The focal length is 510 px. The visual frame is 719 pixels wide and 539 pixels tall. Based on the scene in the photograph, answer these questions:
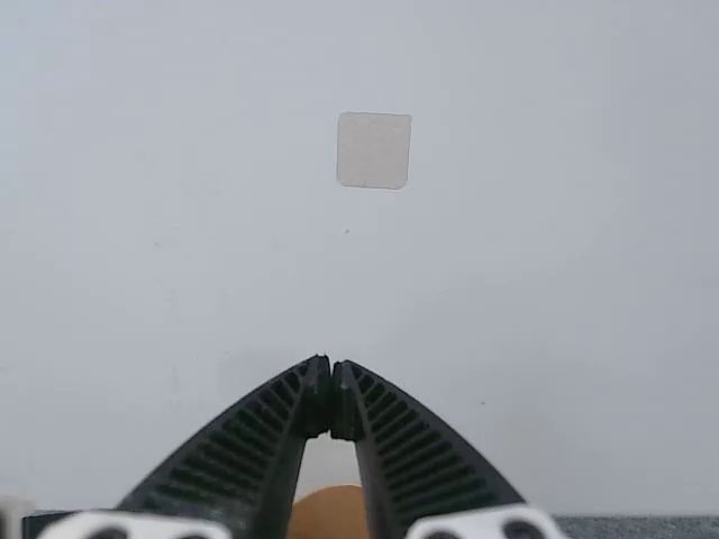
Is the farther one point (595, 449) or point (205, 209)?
point (595, 449)

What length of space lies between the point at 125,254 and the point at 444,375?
29.4 cm

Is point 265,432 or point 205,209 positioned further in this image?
point 205,209

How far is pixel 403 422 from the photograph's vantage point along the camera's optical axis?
103 millimetres

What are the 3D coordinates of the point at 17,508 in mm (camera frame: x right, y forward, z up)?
(-370, 525, -250)

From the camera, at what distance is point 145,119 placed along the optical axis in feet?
1.278

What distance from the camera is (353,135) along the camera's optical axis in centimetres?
38.9

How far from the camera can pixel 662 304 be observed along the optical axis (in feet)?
1.400

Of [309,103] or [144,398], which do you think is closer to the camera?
[309,103]

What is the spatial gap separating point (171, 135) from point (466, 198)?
23.5 centimetres

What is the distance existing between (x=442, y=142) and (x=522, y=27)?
0.313 ft

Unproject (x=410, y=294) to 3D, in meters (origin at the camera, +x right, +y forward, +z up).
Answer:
(0.034, 0.430, -0.021)

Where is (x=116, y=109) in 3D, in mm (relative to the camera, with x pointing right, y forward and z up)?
(-194, 388, 123)

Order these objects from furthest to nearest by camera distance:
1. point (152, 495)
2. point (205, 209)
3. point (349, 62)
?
1. point (205, 209)
2. point (349, 62)
3. point (152, 495)

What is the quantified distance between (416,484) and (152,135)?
38.2cm

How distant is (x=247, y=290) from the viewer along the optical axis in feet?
1.426

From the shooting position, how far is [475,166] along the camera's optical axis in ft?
1.293

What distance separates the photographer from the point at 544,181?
1.301 ft

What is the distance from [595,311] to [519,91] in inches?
7.62

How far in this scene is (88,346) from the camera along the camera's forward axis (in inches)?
18.07

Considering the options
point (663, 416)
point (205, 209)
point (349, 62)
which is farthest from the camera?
point (663, 416)

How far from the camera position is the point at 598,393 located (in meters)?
0.456
